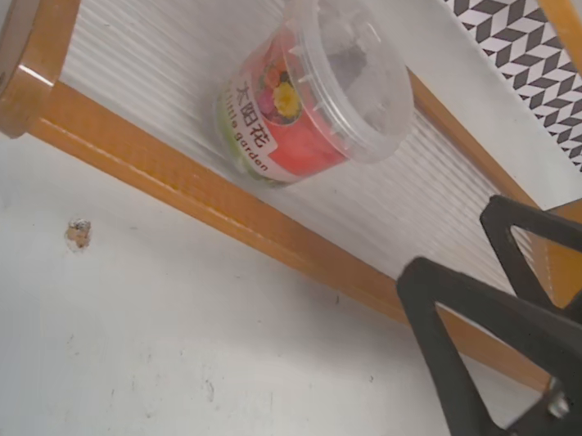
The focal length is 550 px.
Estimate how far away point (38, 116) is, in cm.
17.8
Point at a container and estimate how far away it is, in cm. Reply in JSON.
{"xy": [318, 97], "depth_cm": 20.5}
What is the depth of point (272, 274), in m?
0.28
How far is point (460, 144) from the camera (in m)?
0.48
